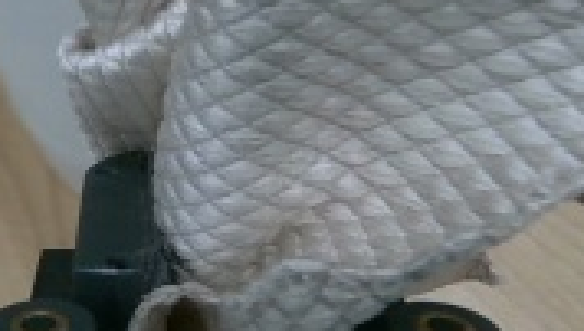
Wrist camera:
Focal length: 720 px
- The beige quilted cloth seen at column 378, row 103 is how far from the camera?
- Looks like 6.4 cm.
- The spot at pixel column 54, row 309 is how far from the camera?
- Looks like 6.9 cm.
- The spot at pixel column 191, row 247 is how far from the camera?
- Looks like 7.2 cm.
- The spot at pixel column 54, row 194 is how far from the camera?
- Looks like 17.1 cm.
